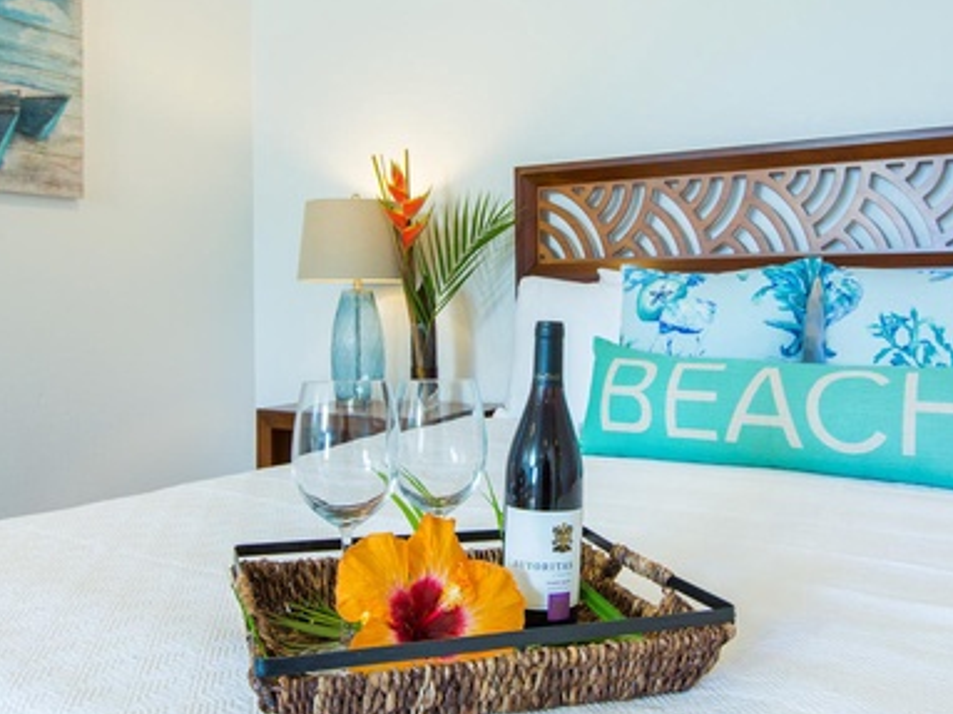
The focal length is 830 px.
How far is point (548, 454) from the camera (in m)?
0.75
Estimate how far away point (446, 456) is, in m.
0.88
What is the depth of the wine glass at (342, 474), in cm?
82.8
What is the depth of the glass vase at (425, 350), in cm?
268.9
